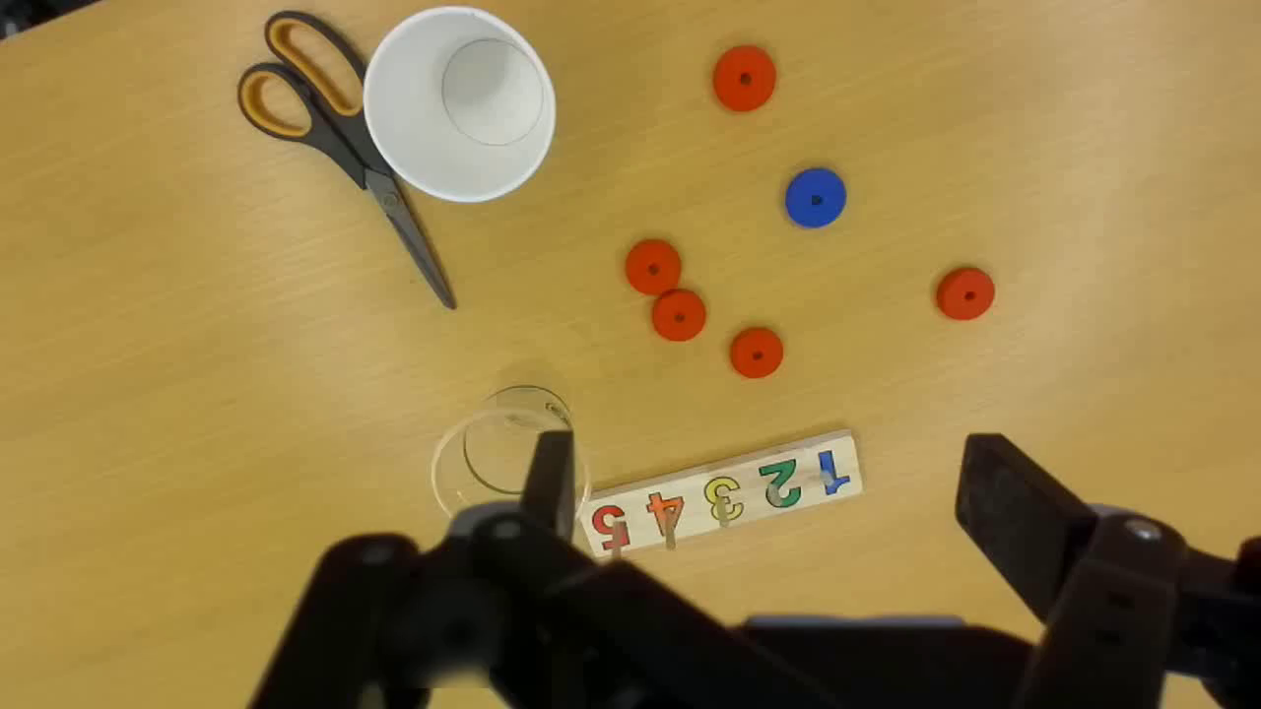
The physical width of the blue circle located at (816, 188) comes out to 39 mm.
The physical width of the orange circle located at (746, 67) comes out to 37 mm.
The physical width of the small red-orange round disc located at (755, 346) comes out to 37 mm.
